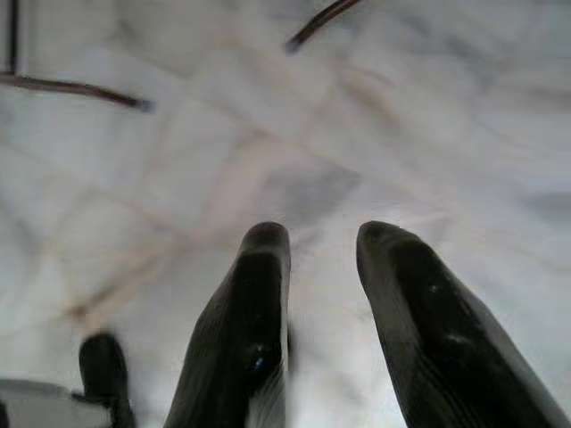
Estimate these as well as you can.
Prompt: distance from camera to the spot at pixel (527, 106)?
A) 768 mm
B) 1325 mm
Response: A) 768 mm

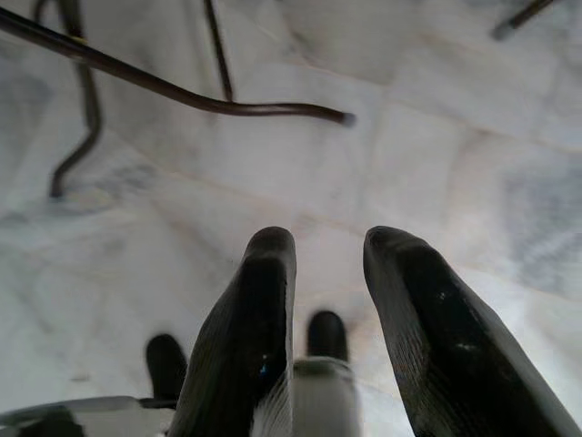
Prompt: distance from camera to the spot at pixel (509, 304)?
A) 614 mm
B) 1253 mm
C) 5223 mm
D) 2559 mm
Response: A) 614 mm

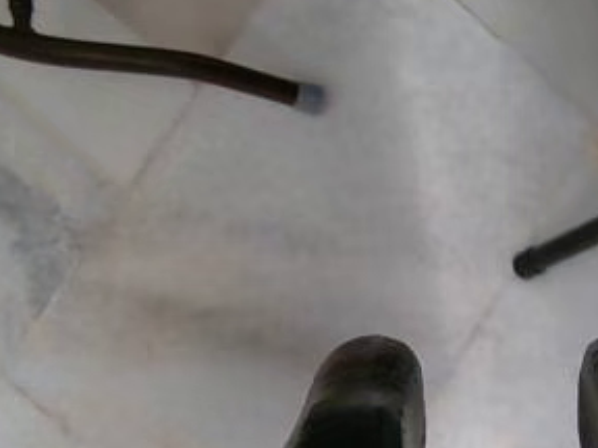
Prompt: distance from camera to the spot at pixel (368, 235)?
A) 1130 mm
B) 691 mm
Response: B) 691 mm

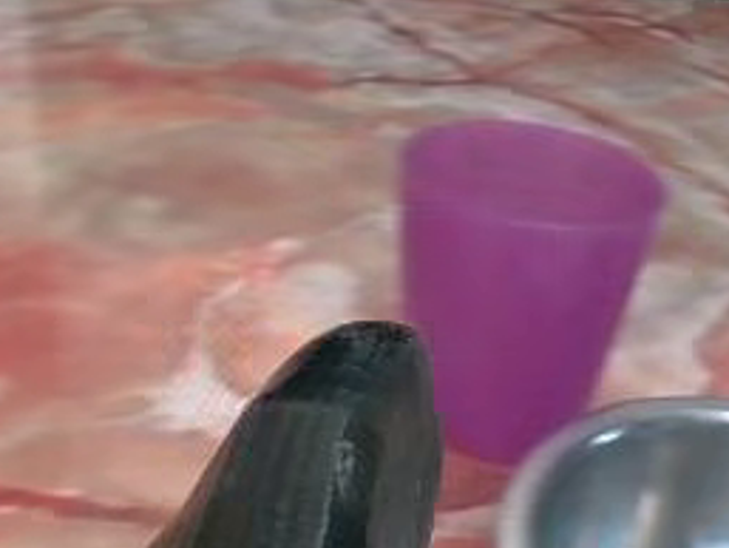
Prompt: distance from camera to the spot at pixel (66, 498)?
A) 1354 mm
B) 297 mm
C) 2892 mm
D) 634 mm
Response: B) 297 mm

